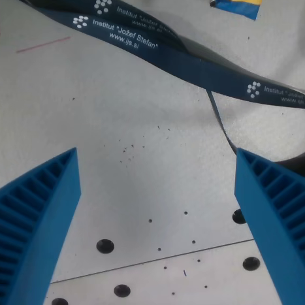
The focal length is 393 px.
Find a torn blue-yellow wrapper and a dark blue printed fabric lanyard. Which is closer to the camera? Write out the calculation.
Torn blue-yellow wrapper: pixel (236, 1), depth ≈ 28.9 cm
Dark blue printed fabric lanyard: pixel (210, 60), depth ≈ 32.4 cm
Compare the depths: 28.9 < 32.4
Answer: torn blue-yellow wrapper
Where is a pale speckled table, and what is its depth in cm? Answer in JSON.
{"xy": [144, 187], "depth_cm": 37.6}
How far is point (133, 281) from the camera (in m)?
0.426
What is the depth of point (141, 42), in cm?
30.4
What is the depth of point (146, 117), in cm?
34.5
